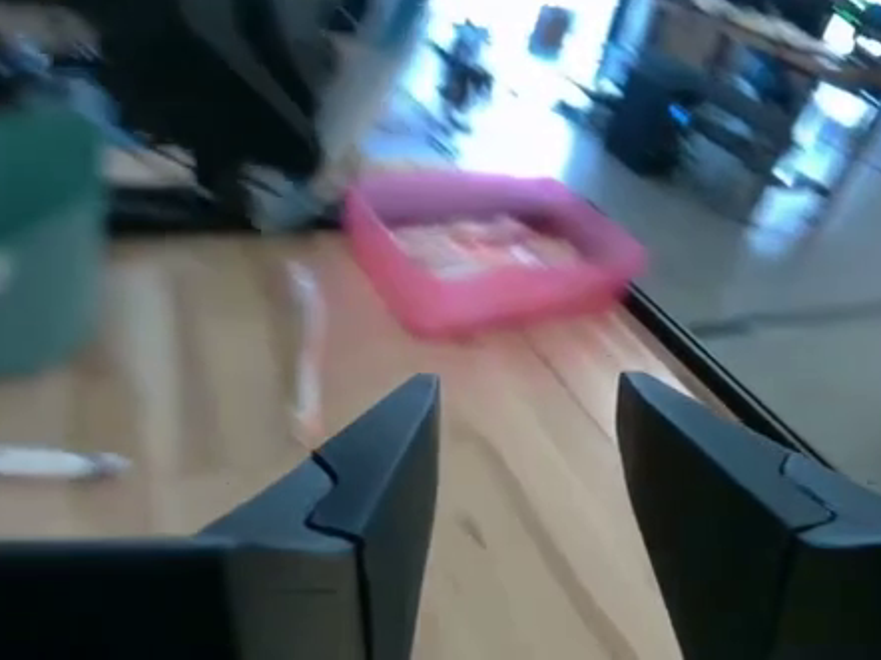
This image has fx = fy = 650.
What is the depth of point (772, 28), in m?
3.181
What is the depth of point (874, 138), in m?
3.413
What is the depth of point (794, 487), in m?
0.067
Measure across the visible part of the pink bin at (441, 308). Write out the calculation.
Real span: about 27.8 cm
Opposite edges: (355, 253), (644, 253)
Span in the image = 644 - 355 = 289 px
